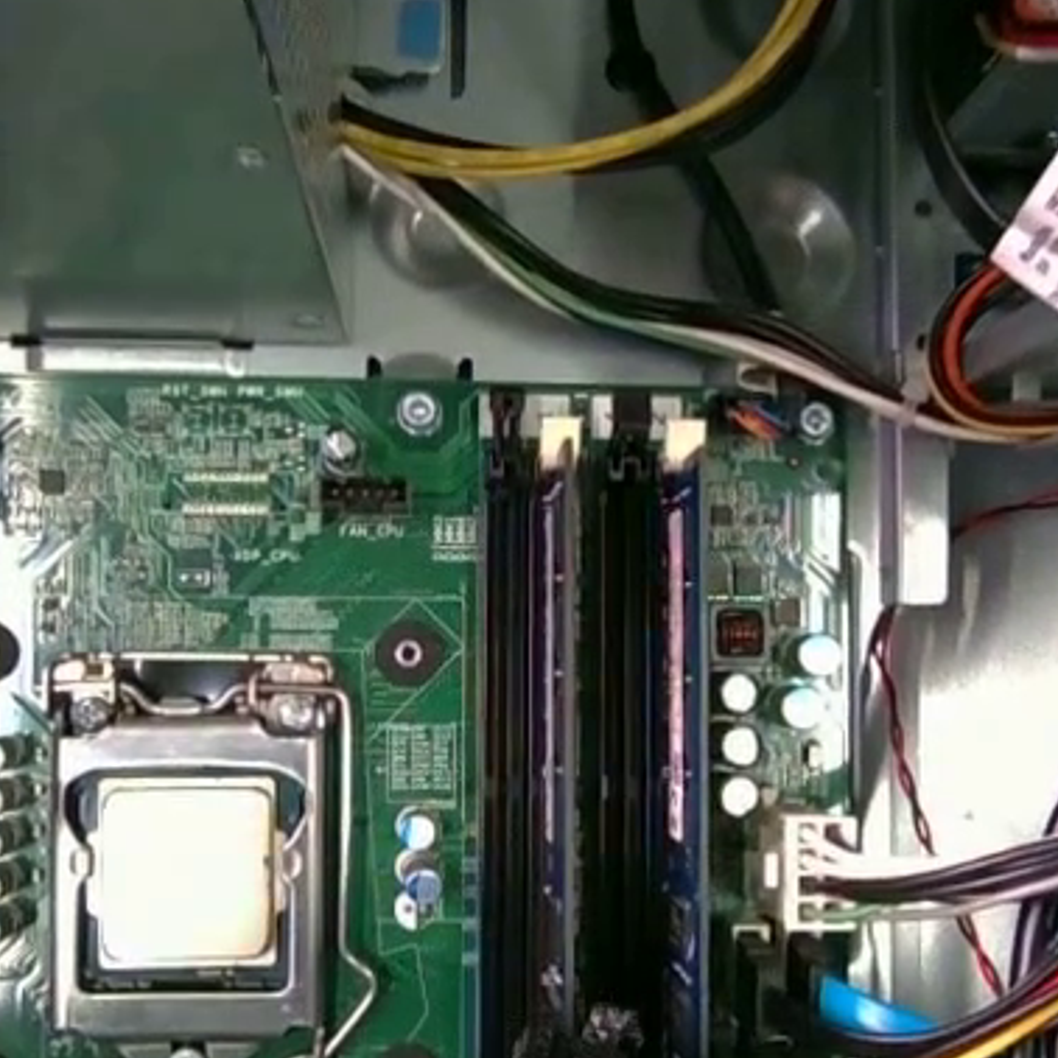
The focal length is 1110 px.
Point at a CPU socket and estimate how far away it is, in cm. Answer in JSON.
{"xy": [200, 827], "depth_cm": 19.1}
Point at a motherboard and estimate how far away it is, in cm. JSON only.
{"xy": [144, 776], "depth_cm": 19.1}
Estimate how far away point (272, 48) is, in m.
0.115
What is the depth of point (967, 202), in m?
0.147
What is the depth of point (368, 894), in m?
0.197
